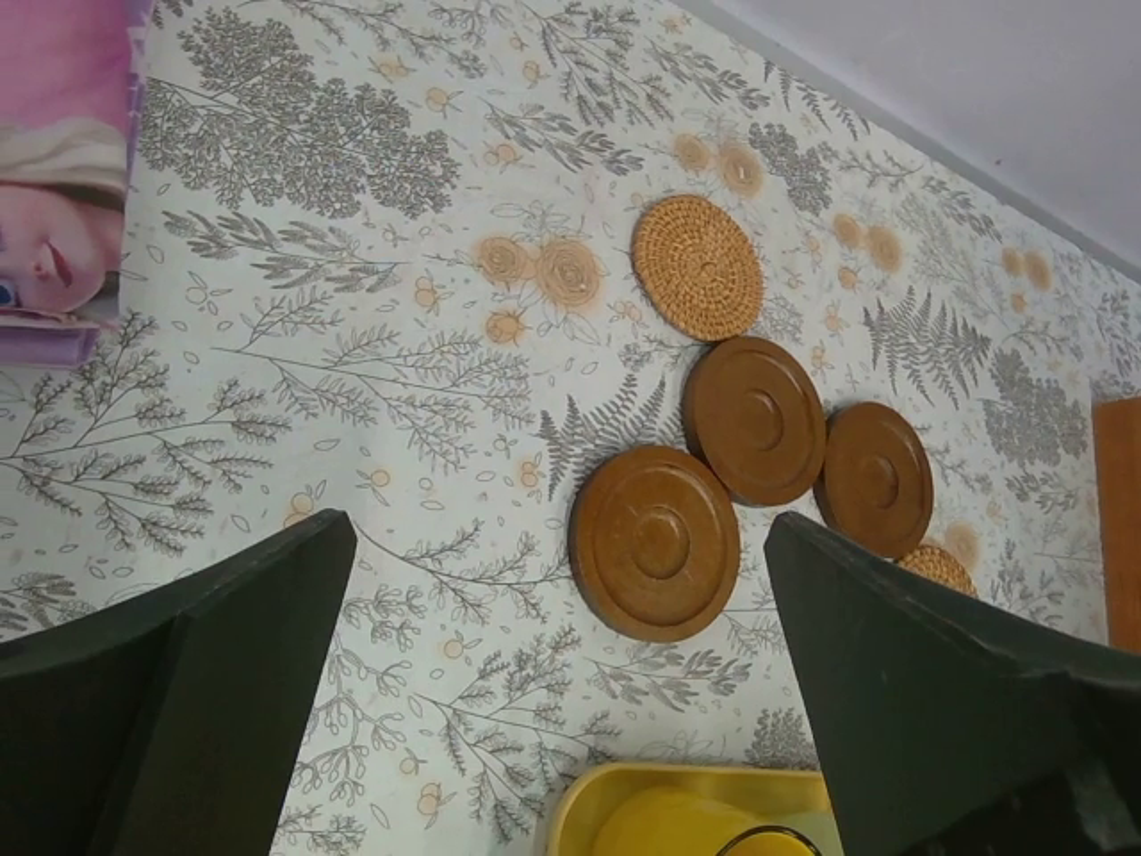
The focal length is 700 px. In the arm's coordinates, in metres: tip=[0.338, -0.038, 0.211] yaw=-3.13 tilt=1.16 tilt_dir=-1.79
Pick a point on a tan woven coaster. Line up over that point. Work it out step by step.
Tan woven coaster: at (696, 259)
Going straight down, the gripper lands at: (365, 563)
Error right in the image: about 0.191 m
Error up in the image: about 0.195 m
Image right, in the arm's axes = (cos(yaw), sin(yaw)) = (cos(-3.13), sin(-3.13)) = (-1.000, -0.012)
Image up, in the arm's axes = (-sin(yaw), cos(yaw)) = (0.012, -1.000)
Move = error right * image right + error up * image up = 0.191 * (-1.000, -0.012) + 0.195 * (0.012, -1.000) = (-0.189, -0.197) m
Goal = tip + move = (0.338, -0.038) + (-0.189, -0.197) = (0.149, -0.235) m
Length of the move = sqrt((-0.189)^2 + (-0.197)^2) = 0.273 m
Lined up already (within 0.02 m)? 0.273 >= 0.02, so no
